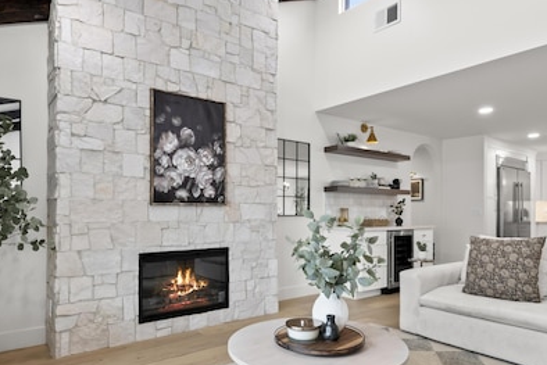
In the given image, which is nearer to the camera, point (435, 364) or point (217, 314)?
point (435, 364)

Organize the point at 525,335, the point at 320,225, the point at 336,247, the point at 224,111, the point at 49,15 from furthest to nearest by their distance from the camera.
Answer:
the point at 336,247, the point at 224,111, the point at 49,15, the point at 525,335, the point at 320,225

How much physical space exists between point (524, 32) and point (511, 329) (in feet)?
7.92

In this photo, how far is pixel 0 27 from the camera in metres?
3.38

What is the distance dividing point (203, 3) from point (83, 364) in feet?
10.8

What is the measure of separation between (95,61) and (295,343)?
272 centimetres

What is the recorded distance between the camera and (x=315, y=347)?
1.97 m

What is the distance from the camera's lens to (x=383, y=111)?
227 inches

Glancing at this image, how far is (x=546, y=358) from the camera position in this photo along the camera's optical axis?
2.83 meters

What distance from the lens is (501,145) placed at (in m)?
7.63

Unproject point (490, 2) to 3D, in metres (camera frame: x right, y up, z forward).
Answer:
(1.90, 1.56, 4.02)

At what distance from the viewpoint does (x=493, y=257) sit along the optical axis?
341 centimetres

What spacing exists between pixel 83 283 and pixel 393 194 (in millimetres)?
4630

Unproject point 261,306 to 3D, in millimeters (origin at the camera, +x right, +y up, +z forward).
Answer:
(-125, -1280, 4349)

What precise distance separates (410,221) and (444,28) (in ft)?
11.6

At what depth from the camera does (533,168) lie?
8.73 meters

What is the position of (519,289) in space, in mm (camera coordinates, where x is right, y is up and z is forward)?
(1816, -797, 3188)

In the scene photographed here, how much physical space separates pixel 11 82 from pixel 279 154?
286 cm

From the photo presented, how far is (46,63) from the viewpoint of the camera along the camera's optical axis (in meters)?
3.55

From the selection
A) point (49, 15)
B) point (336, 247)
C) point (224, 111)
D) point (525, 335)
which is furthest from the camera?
point (336, 247)

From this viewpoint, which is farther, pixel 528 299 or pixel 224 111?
pixel 224 111

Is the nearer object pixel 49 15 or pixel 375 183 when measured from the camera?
pixel 49 15

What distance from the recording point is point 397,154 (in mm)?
6307
